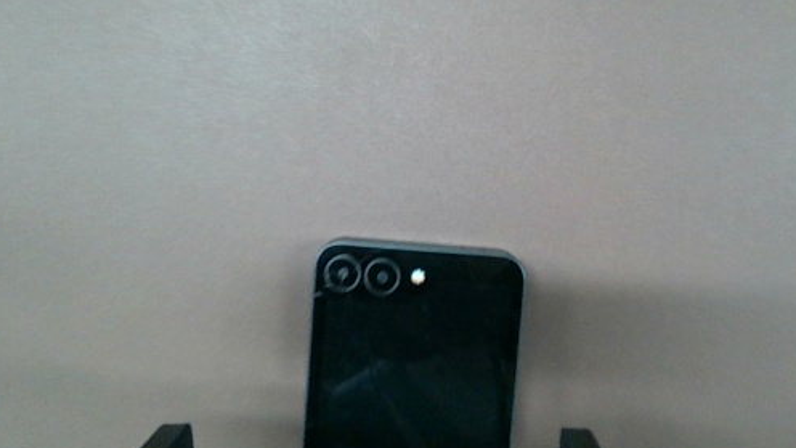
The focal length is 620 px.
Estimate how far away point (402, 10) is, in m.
0.22
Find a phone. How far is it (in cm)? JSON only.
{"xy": [413, 358], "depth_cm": 21.8}
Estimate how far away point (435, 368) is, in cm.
21.8
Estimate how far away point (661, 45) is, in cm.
21.9
